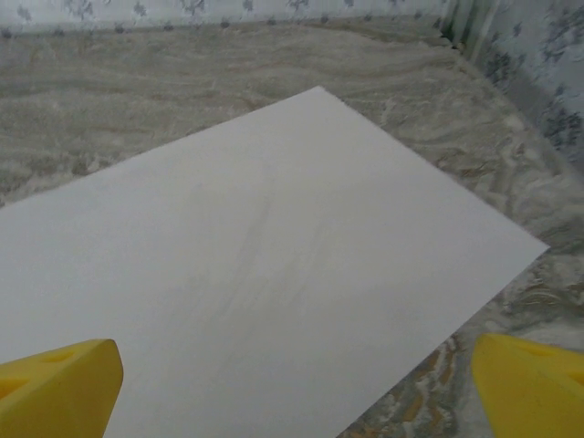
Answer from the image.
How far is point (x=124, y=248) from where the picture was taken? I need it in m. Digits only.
0.198
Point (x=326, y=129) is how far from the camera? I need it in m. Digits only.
0.271
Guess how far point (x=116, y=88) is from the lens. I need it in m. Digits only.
0.303
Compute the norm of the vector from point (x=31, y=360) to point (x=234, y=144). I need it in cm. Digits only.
19.9
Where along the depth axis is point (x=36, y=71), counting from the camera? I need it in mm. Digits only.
320
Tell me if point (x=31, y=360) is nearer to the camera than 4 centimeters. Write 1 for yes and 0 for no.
0
